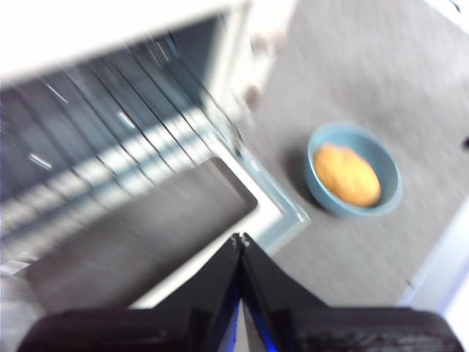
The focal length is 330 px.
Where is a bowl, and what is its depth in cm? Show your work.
Pixel: (338, 133)
Edges: (305, 169), (397, 169)
Apparent size = 397 − 305 = 92 px
Real size ≈ 11.7 cm
Depth = focal length × real size ÷ apparent size = 330 × 11.7 ÷ 92 = 42.0 cm
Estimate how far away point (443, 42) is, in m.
0.703
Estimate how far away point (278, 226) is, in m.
0.407
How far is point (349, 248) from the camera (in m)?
0.415
